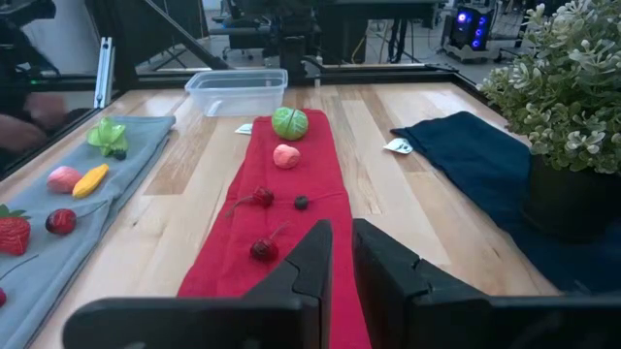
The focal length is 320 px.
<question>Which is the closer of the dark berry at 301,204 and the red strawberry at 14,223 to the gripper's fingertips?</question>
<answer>the dark berry</answer>
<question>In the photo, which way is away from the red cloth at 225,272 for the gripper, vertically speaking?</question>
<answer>up</answer>
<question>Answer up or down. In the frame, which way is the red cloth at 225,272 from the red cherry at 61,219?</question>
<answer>down</answer>
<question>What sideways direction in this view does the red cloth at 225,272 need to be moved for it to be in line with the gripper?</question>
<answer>right</answer>
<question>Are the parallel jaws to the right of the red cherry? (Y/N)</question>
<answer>Y</answer>
